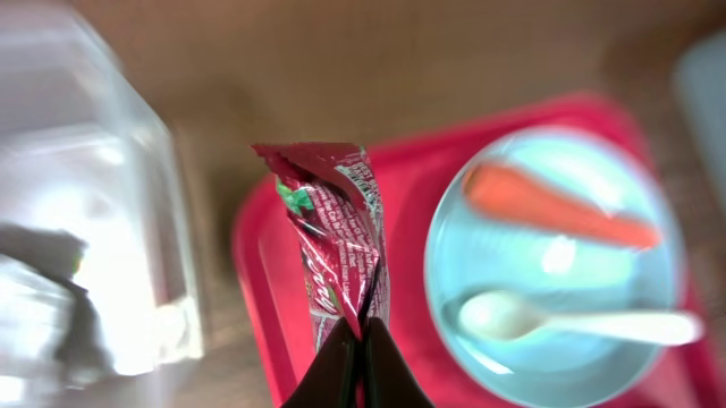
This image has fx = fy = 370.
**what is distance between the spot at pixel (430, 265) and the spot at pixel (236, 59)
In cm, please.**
about 19.5 cm

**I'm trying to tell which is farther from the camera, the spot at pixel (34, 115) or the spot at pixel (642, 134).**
the spot at pixel (642, 134)

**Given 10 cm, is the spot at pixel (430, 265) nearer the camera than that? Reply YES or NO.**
NO

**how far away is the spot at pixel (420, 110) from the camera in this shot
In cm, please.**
about 26.8 cm

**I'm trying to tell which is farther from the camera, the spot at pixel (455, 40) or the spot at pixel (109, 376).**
the spot at pixel (455, 40)

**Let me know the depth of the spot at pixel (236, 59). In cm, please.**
about 25.6 cm

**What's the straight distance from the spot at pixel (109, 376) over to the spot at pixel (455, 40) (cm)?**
about 32.8 cm

